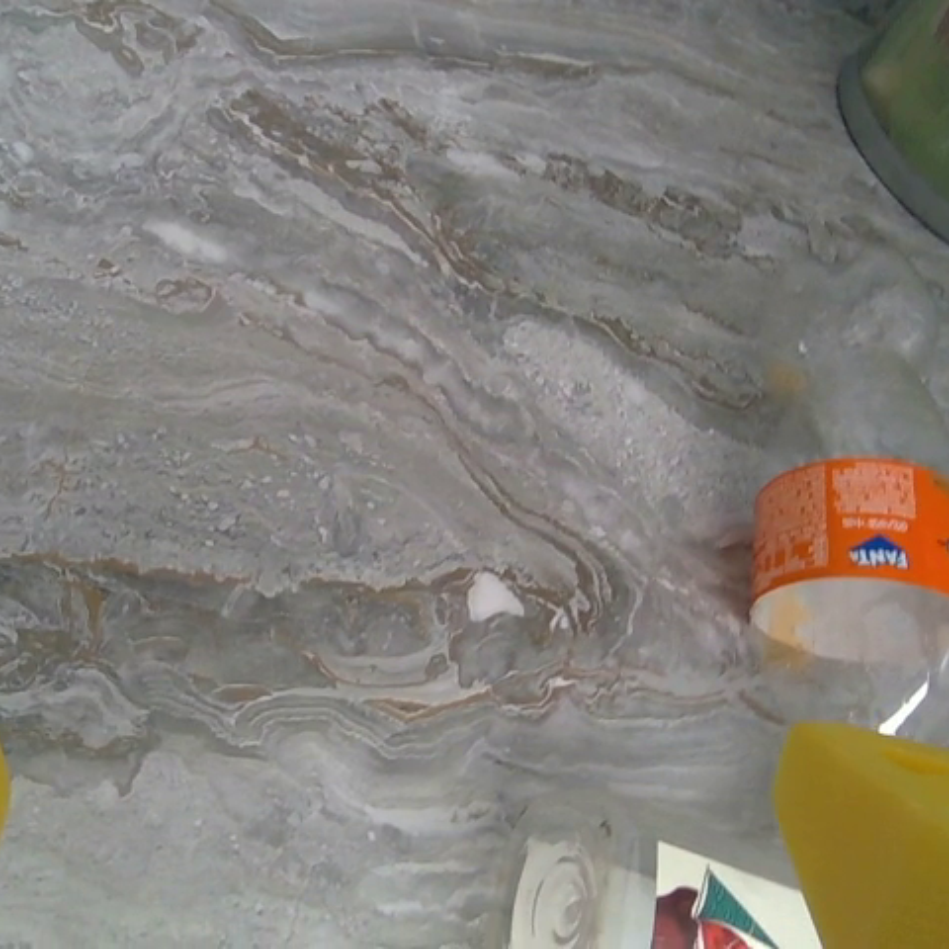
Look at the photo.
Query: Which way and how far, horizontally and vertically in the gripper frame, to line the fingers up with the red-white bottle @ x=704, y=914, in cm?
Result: 7.5 cm right, 9.9 cm down
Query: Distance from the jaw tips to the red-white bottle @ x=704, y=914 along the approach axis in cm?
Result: about 5.0 cm
